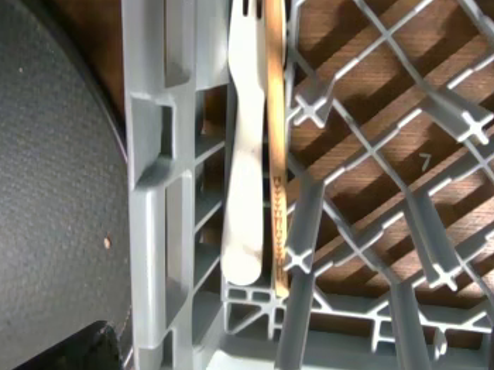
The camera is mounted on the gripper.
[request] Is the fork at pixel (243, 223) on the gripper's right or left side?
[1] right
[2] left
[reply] 2
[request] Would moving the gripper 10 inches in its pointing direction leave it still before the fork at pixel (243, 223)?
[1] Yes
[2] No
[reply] 2
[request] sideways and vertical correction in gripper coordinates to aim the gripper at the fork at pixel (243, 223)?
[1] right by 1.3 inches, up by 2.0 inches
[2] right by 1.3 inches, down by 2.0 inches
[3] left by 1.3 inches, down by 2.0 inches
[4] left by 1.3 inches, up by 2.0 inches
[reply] 3
